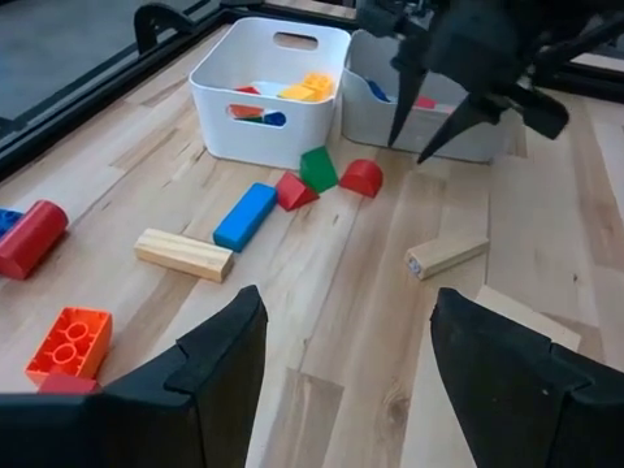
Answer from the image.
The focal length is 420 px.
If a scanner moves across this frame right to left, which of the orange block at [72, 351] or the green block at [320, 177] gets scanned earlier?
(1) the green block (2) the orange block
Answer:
1
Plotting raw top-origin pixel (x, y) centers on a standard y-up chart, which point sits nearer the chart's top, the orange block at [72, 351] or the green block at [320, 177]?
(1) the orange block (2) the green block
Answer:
1
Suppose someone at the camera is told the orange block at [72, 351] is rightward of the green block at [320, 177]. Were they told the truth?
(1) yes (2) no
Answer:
2
